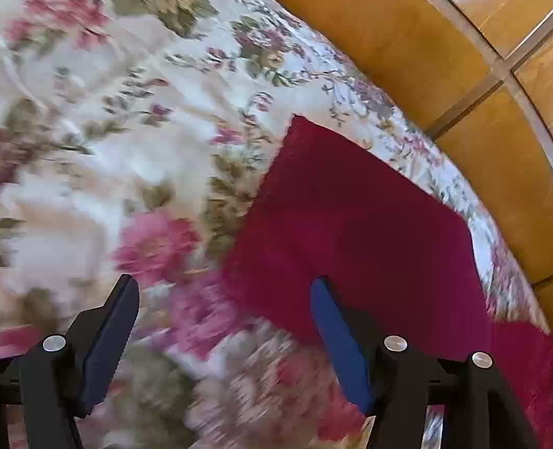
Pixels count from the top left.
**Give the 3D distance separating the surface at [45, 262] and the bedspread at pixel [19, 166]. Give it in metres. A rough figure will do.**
0.05 m

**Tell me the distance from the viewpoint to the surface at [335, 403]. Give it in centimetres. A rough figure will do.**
16 cm

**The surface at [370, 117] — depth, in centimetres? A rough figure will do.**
28 cm

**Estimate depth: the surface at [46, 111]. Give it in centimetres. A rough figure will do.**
12 cm

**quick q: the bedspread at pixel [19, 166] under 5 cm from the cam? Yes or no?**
no

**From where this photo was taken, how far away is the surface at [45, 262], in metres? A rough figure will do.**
0.11 m

